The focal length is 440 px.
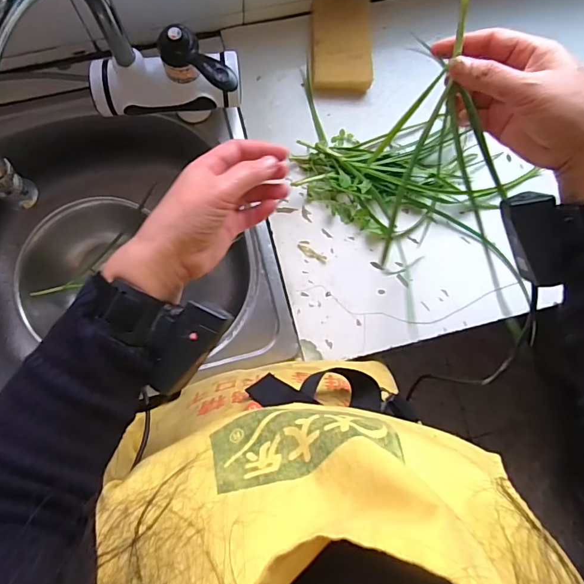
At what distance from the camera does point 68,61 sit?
1.777 feet

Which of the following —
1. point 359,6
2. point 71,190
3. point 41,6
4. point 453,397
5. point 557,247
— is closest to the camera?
point 557,247

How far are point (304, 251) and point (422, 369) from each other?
3.182 feet

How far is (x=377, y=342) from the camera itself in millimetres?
571

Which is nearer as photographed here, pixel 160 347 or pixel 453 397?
pixel 160 347

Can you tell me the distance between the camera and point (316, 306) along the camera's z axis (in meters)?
0.565

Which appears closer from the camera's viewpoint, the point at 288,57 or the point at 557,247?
the point at 557,247

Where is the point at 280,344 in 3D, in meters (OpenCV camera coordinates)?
(-0.017, 0.063, 0.552)

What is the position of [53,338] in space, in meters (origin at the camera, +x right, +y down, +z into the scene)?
(-0.159, 0.030, 0.284)

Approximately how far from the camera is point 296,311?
56.1 centimetres

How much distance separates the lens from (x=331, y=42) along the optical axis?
572 mm

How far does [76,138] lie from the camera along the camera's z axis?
620 millimetres

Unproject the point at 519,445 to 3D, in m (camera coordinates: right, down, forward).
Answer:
(0.699, 0.468, 1.474)

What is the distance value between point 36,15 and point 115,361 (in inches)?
18.42

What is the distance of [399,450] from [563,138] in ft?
0.784

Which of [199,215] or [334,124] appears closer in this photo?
[199,215]

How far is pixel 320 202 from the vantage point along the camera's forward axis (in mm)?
571

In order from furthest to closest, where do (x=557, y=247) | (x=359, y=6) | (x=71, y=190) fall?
(x=71, y=190) > (x=359, y=6) > (x=557, y=247)

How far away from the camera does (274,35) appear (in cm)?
57.8

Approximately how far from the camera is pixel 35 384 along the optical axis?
0.272 metres

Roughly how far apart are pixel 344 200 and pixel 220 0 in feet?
1.048

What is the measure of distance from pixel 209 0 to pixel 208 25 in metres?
0.031

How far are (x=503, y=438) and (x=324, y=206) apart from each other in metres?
1.284
